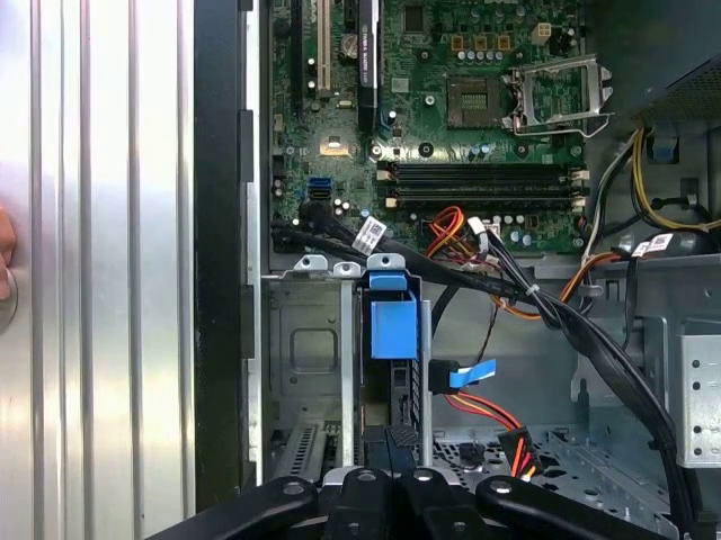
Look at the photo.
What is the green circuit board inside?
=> An open metal computer case
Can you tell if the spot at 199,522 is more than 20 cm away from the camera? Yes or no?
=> No
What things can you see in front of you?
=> I can see an open computer case with a green motherboard, memory slots, bundled cables, a blue plastic latch, a ridged metal surface, part of a hand, and my black gripper.
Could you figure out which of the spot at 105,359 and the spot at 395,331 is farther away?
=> spot at 105,359
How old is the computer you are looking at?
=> Can't tell from the photo
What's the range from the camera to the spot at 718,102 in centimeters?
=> 29.3
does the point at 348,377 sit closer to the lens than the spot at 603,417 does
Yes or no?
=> Yes
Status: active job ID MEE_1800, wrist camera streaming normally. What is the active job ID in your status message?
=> MEE_1800
